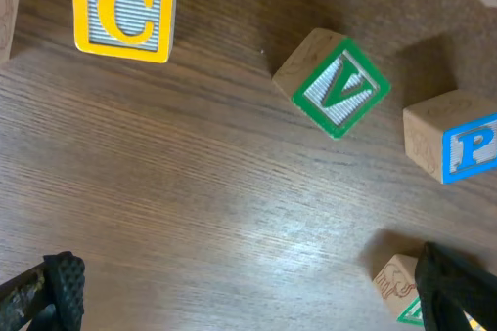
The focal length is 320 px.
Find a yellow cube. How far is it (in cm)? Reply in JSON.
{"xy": [123, 7], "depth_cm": 10.0}
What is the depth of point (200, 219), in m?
0.18
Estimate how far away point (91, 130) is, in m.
0.15
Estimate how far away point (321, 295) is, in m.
0.23
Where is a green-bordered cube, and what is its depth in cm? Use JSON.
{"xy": [330, 78], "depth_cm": 11.9}
